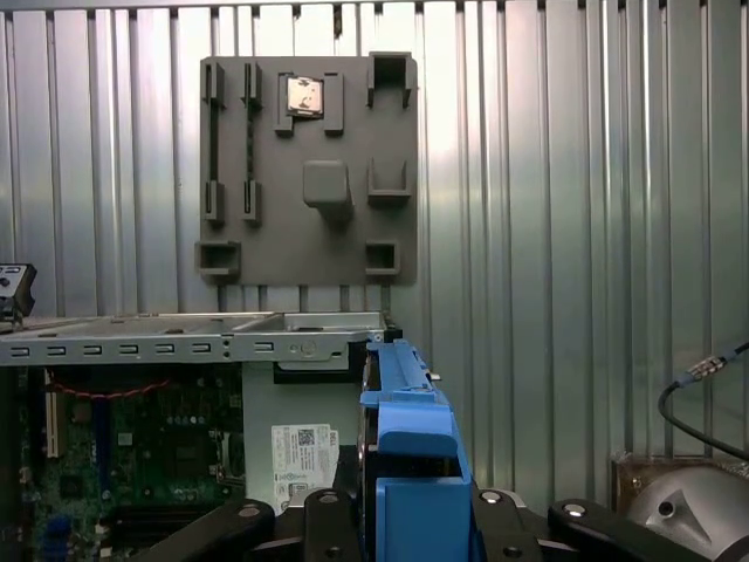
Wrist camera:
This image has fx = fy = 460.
What would you say the width of the grey slotted fixture plate at (308, 201) is?
=> ~20.2 cm.
Report the point-to-point distance between the motherboard at (134, 451) and the green circuit board at (165, 445).
=> ~3.1 cm.
